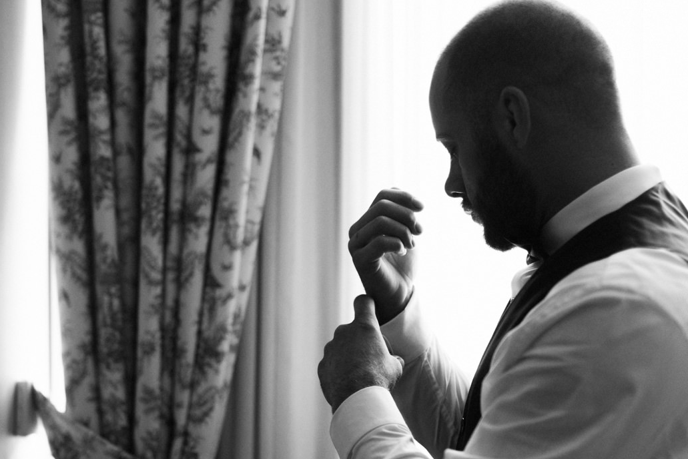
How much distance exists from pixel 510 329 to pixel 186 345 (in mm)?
1062

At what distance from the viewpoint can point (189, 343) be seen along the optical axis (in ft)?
6.67

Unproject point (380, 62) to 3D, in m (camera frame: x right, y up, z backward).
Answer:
(0.08, 0.39, -2.19)

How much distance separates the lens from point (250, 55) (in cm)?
204

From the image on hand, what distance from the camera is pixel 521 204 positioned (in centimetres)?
118

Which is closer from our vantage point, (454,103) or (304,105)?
(454,103)

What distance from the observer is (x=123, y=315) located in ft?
6.82

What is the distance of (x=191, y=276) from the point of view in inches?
80.0

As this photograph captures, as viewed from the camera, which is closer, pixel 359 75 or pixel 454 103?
pixel 454 103

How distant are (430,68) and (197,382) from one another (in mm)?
901

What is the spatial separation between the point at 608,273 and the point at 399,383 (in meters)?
0.59

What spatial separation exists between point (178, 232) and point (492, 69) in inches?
42.7

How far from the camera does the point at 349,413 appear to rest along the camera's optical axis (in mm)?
1117

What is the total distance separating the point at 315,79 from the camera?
2.21 m

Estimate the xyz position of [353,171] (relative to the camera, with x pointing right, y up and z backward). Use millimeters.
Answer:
(20, 136, -2188)

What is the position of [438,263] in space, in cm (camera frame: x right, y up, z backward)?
(22, -8, -215)

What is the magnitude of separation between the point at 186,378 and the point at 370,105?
2.50ft

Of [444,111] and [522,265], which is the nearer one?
[444,111]

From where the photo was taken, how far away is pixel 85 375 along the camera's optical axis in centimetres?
207

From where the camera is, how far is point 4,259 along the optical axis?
2.04 metres

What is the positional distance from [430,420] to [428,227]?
0.71 m
